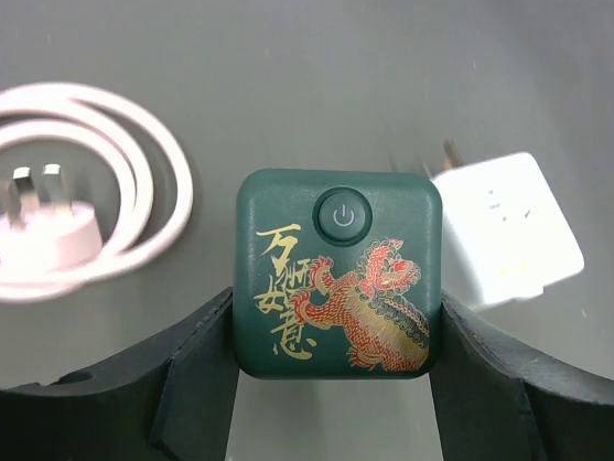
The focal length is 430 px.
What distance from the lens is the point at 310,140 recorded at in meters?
0.240

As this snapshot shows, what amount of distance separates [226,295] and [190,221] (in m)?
0.086

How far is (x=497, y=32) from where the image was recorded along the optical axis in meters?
0.297

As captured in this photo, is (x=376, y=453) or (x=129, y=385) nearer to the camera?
(x=129, y=385)

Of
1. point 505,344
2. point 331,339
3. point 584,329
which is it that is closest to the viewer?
point 505,344

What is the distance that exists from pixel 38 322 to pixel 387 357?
15.3cm

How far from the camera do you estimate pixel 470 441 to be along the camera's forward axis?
9.2cm

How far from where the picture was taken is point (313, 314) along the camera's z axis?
11.3 cm

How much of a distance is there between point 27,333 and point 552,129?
0.314 metres

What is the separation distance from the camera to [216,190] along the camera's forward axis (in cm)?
22.0

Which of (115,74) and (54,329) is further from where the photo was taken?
(115,74)

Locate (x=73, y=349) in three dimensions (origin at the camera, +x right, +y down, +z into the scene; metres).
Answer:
(-0.098, 0.050, 0.184)

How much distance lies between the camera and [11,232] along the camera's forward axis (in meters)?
0.172

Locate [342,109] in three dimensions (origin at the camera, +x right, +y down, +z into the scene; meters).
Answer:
(0.021, -0.070, 0.250)

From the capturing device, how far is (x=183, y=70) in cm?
24.1

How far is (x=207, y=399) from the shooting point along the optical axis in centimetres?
10.4

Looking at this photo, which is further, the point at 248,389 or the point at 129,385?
the point at 248,389

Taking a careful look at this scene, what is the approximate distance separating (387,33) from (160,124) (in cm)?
15.6

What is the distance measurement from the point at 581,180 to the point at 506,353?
0.764ft

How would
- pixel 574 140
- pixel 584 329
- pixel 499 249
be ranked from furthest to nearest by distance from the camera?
pixel 574 140 > pixel 584 329 > pixel 499 249

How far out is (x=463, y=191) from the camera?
179mm

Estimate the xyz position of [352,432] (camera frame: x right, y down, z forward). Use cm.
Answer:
(2.1, 9.2, 19.1)

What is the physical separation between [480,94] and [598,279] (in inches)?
5.32
